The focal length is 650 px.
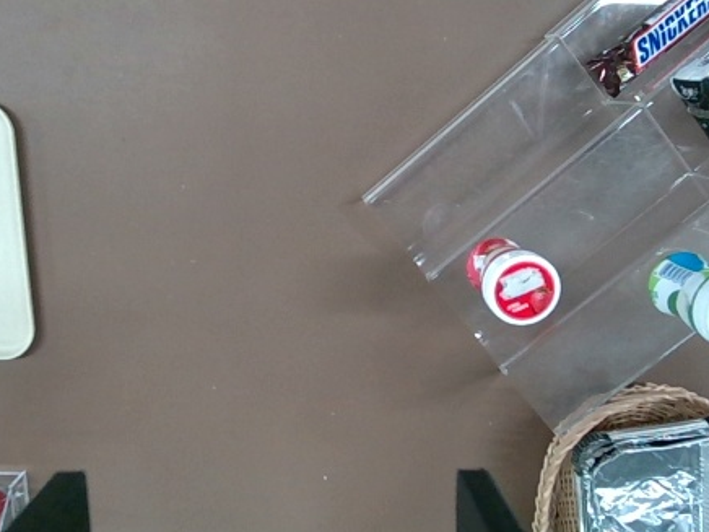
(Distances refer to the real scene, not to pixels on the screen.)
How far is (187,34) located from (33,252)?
0.260 metres

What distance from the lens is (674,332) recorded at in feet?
1.905

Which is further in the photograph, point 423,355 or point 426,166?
point 423,355

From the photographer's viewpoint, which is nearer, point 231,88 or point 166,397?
point 231,88

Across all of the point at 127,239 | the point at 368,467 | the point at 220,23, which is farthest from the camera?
the point at 368,467

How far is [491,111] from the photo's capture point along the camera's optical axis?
59.3cm

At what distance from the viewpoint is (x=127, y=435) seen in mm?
666

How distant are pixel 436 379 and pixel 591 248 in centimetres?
19.6

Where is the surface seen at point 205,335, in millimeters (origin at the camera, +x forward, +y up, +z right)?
(641, -70, -149)

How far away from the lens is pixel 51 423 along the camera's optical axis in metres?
0.662

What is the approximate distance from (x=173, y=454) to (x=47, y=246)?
249 mm

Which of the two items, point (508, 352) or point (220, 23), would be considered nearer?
point (220, 23)

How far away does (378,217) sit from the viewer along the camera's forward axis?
61.9cm

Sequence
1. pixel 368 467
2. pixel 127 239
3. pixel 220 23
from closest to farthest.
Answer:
pixel 220 23, pixel 127 239, pixel 368 467

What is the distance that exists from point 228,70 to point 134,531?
19.43 inches

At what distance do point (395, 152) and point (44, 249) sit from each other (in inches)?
13.94

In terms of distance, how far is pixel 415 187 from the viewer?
0.611m

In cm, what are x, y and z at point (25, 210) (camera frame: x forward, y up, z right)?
(60.8, 5.3, -31.8)

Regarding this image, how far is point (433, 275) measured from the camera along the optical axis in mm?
620

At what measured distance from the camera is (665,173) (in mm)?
618

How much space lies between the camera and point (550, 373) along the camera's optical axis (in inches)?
24.84

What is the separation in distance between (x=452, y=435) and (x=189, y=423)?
272 mm

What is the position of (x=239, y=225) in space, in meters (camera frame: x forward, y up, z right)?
(0.618, 0.039, -0.111)
